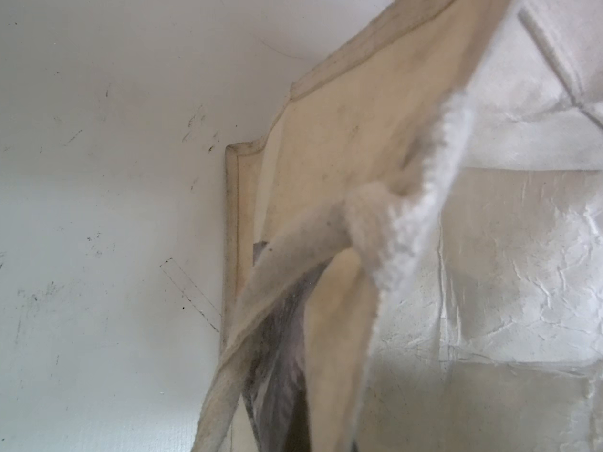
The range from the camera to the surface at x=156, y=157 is 30.6 centimeters.
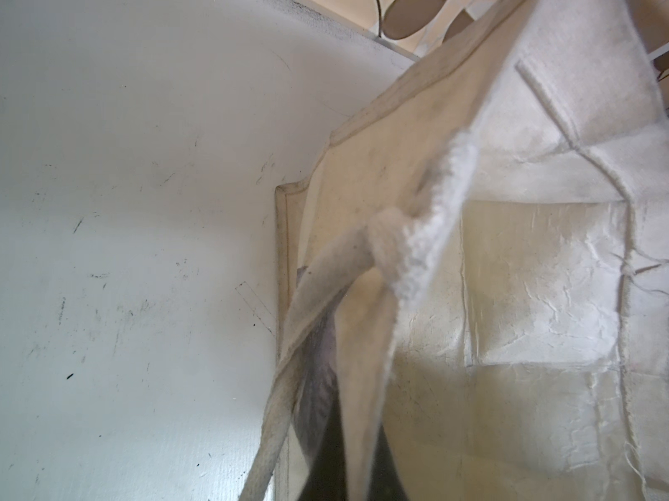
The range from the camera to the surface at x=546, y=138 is 11.8 centimeters.
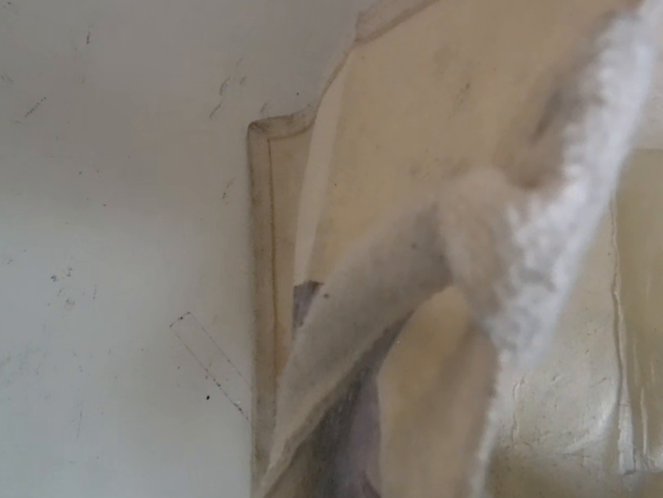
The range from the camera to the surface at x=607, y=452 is 29.0 centimeters.
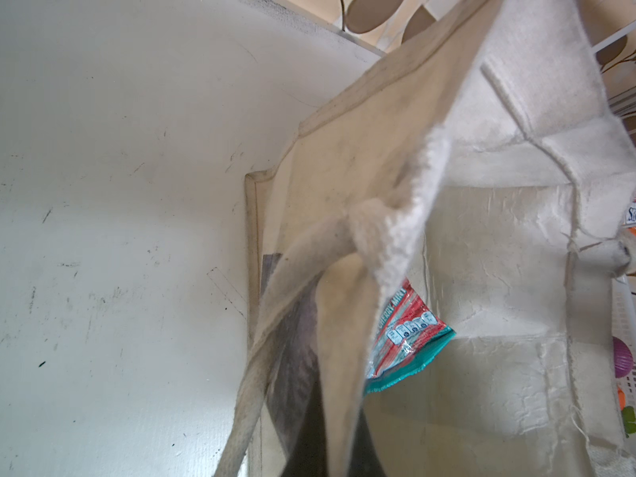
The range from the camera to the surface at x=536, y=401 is 21.5 centimeters.
